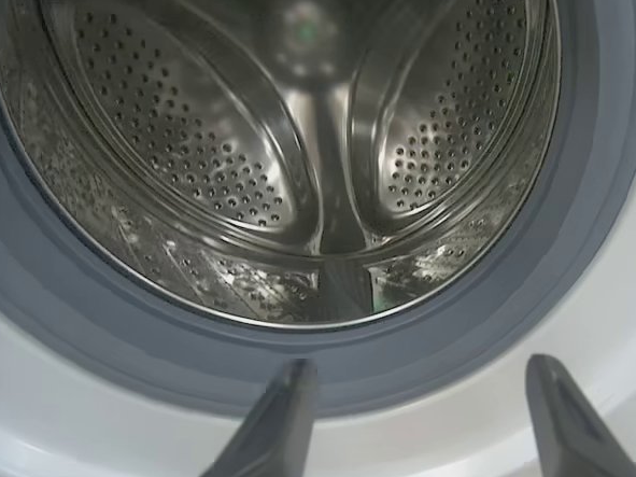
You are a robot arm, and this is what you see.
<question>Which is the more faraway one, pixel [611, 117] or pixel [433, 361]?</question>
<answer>pixel [433, 361]</answer>
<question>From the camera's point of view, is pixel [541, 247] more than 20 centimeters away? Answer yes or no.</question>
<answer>Yes.</answer>
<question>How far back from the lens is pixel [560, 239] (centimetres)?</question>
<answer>25.9</answer>
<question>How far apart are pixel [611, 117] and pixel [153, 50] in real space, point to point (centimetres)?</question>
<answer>46.9</answer>
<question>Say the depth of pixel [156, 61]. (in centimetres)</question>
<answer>58.4</answer>
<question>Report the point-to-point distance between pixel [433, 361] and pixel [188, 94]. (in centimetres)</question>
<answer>41.6</answer>
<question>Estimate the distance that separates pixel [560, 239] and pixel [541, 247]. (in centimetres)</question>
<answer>1.1</answer>
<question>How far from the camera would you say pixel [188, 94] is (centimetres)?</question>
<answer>59.5</answer>
